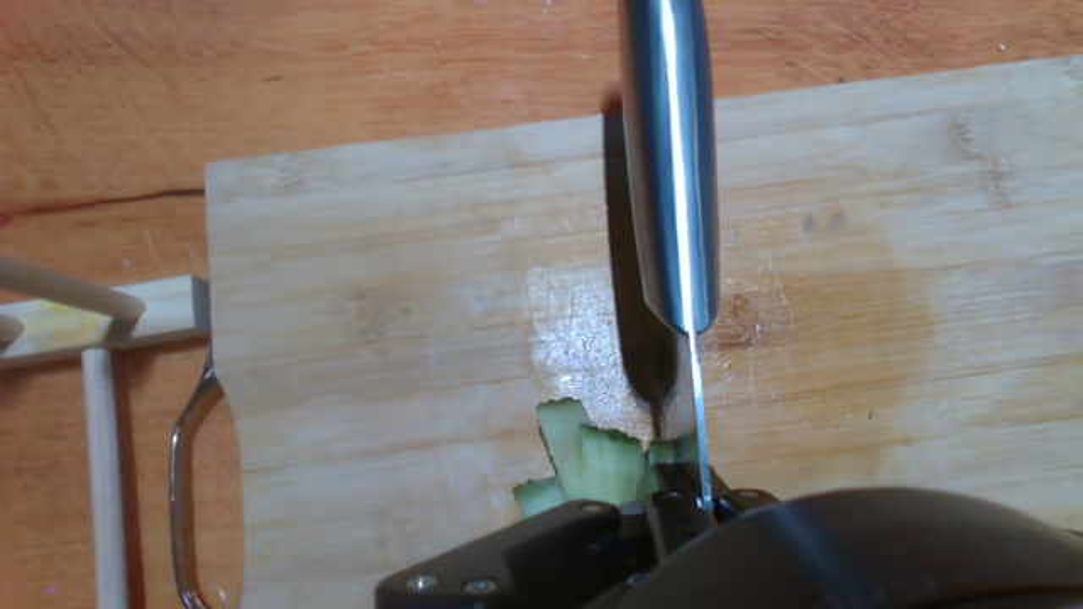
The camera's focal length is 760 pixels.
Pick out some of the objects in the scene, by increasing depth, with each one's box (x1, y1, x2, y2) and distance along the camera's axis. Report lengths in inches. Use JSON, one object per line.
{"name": "green cucumber slice", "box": [579, 426, 646, 504], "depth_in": 9.7}
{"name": "green cucumber slice", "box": [513, 477, 567, 518], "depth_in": 10.0}
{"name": "green cucumber slice", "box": [536, 399, 589, 499], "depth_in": 10.2}
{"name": "wooden rack", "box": [0, 257, 210, 609], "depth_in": 10.4}
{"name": "wooden cutting board", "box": [206, 58, 1083, 609], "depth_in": 10.5}

